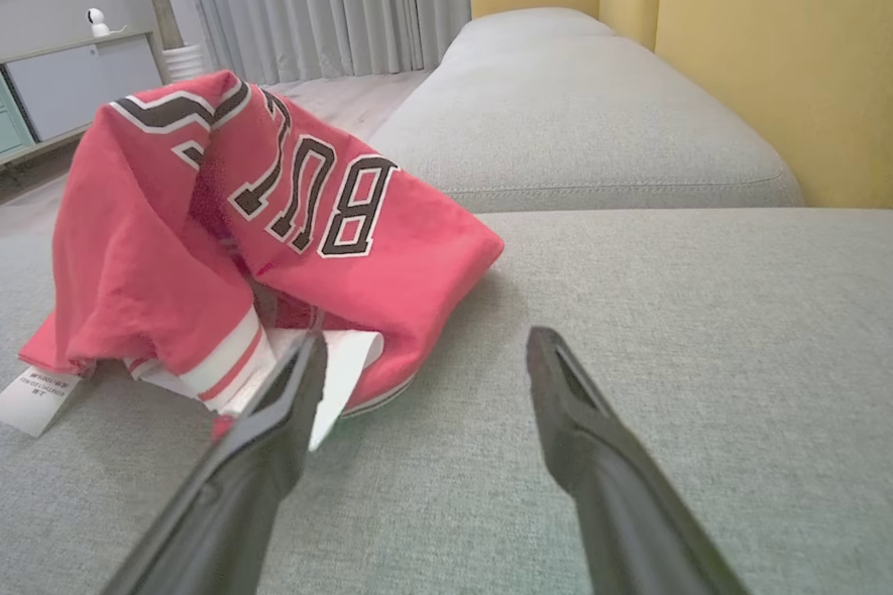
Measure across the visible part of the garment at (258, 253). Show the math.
True span ≈ 15.4 cm
Edges: (63, 200), (453, 307)
Span in pixels = √((453 − 63)² + (307 − 200)²) = 404 px
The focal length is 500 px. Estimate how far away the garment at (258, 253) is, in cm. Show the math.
Depth = focal length × true span ÷ span in pixels = 500 × 15.4 ÷ 404 = 19.1 cm
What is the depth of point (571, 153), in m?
0.569
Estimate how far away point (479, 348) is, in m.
0.242
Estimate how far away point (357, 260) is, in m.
0.237
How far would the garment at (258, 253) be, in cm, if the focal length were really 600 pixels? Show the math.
Depth = focal length × true span ÷ span in pixels = 600 × 15.4 ÷ 404 = 22.9 cm
